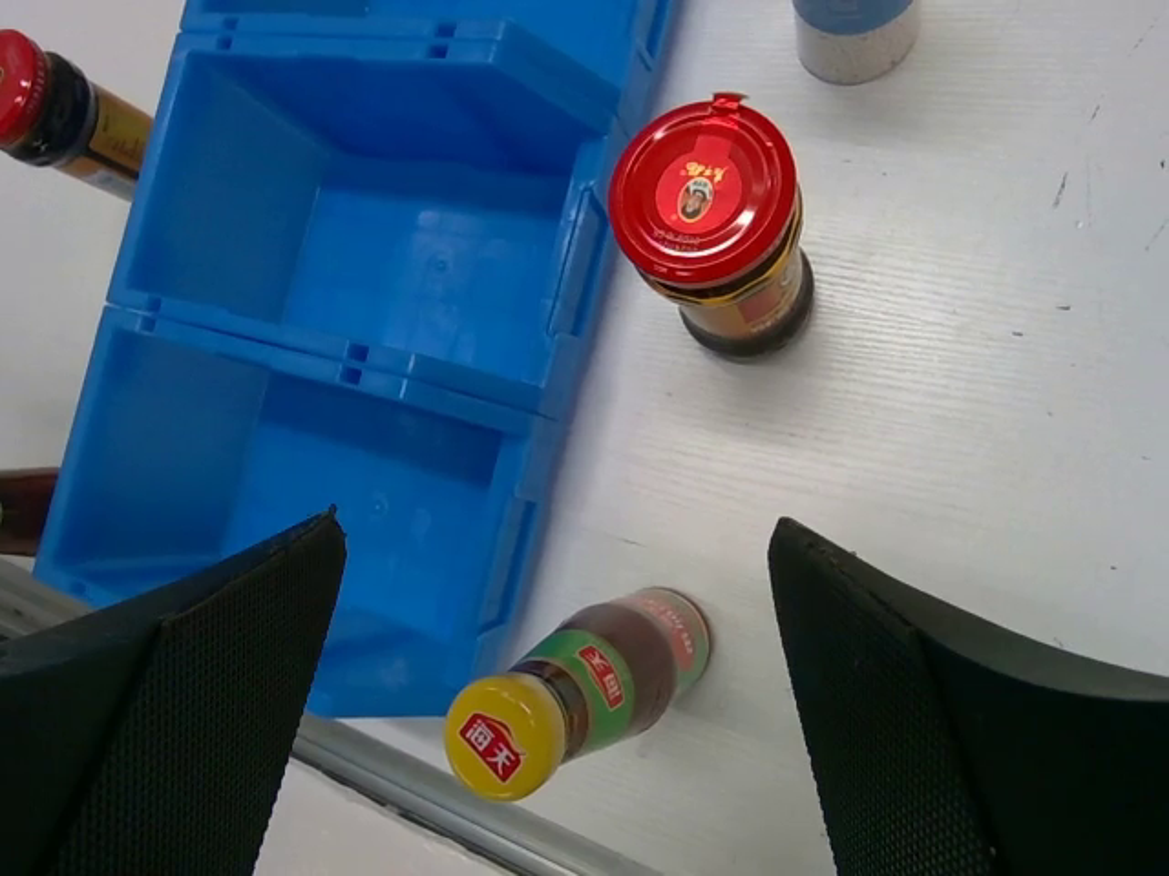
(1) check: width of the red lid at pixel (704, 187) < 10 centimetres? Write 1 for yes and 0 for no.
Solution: 1
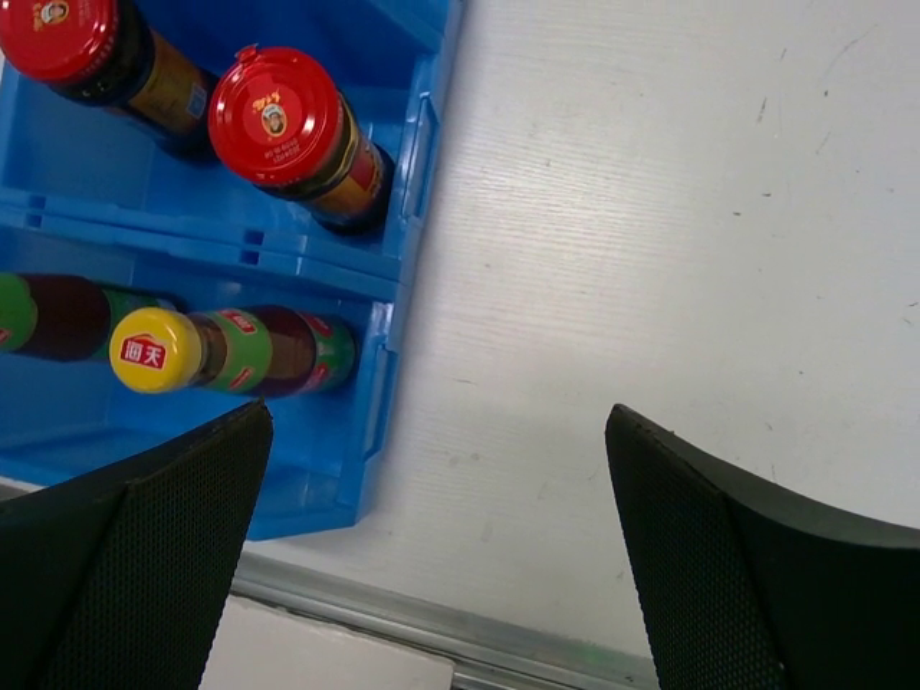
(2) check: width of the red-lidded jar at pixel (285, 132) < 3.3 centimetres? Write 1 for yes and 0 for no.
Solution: 0
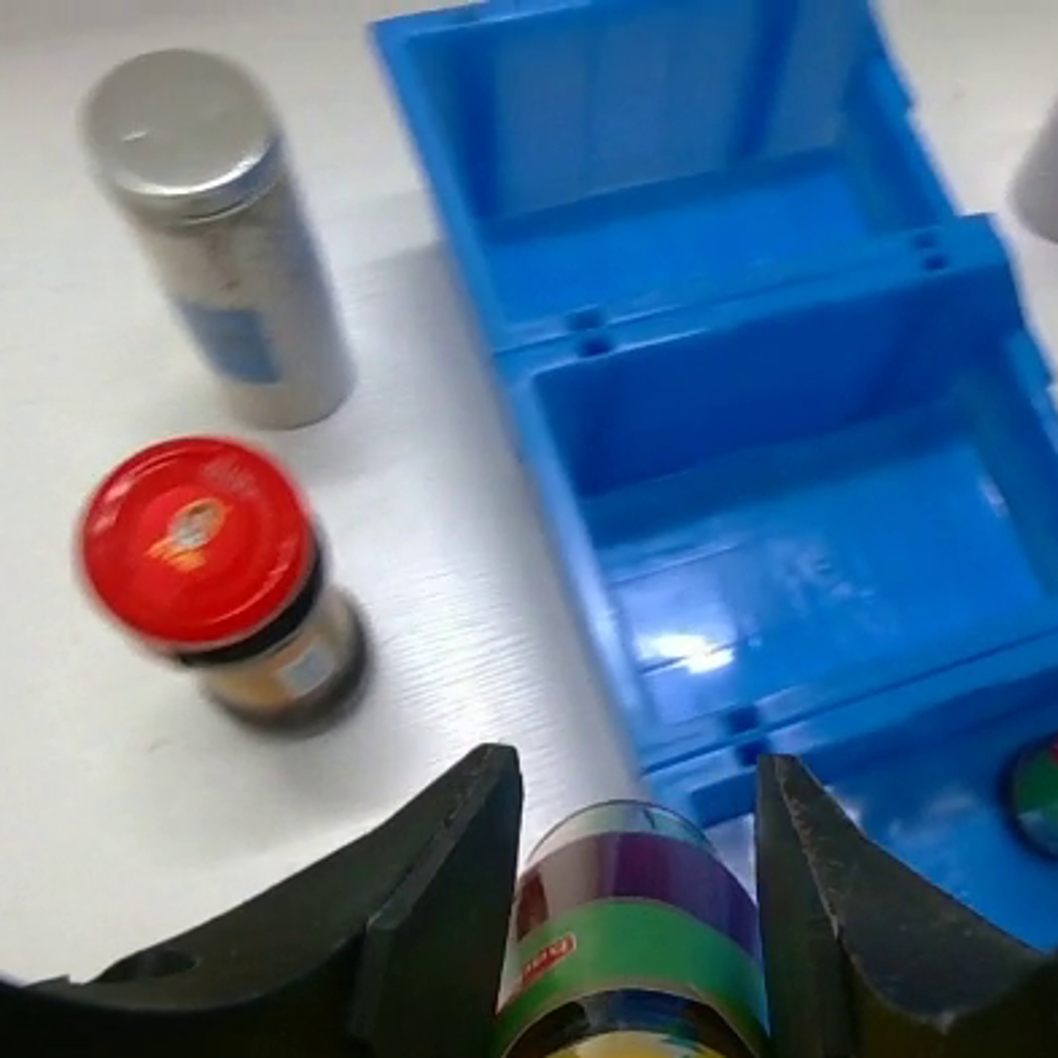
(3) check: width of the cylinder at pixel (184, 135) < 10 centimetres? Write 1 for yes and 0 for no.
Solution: 1
